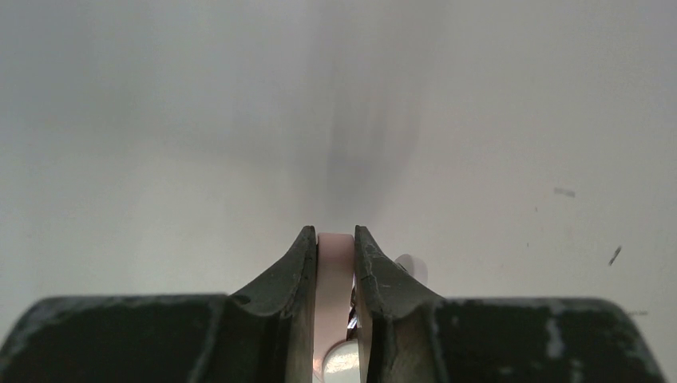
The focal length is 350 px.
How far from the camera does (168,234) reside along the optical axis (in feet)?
0.709

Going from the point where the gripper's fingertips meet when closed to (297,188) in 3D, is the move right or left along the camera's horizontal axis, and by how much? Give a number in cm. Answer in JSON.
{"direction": "left", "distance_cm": 2.5}

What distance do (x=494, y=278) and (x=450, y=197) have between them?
5.9 cm

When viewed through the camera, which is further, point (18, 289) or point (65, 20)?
point (18, 289)

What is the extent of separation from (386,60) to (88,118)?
0.599 feet

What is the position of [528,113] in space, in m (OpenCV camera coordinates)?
(0.108, -0.047, 0.198)

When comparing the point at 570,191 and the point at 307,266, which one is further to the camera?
the point at 570,191

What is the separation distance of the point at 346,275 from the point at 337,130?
10.5 cm

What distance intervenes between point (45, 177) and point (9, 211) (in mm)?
33

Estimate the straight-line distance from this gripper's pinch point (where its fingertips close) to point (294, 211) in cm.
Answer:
6.7

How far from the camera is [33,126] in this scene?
209 mm

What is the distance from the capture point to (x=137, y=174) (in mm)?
211

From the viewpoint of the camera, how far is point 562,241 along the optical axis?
8.21 inches

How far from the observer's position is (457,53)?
19.5 centimetres

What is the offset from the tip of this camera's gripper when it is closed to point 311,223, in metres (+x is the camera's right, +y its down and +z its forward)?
(-0.016, 0.001, 0.063)

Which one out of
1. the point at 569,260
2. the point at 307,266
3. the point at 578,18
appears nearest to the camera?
the point at 307,266

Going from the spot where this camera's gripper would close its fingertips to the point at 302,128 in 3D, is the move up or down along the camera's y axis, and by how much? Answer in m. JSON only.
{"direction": "up", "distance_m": 0.056}

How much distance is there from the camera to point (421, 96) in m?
0.199

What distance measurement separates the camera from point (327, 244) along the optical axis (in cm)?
12.5

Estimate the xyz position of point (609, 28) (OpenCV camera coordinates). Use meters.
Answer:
(0.150, -0.093, 0.190)

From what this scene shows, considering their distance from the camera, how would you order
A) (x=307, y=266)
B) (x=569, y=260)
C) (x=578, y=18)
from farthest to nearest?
(x=569, y=260), (x=578, y=18), (x=307, y=266)

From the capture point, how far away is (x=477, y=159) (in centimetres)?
20.3

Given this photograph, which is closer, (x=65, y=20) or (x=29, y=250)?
(x=65, y=20)

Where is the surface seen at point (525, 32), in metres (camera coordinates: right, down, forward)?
(0.104, -0.091, 0.192)

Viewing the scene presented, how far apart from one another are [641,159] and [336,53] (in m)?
0.189

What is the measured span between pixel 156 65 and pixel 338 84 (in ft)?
0.354

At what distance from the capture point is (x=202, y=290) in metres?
0.221
